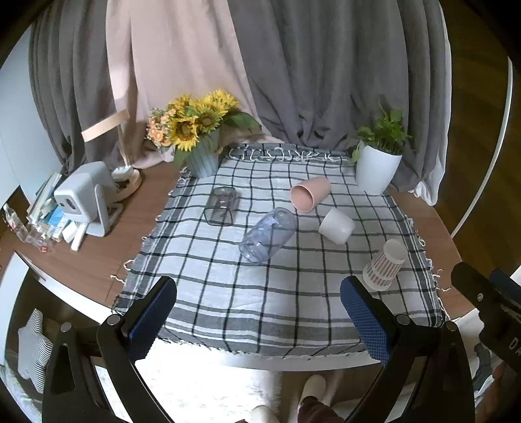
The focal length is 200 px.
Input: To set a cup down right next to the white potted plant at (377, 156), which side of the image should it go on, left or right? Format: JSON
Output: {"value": "right"}
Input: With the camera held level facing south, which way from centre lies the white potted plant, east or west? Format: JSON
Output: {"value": "west"}
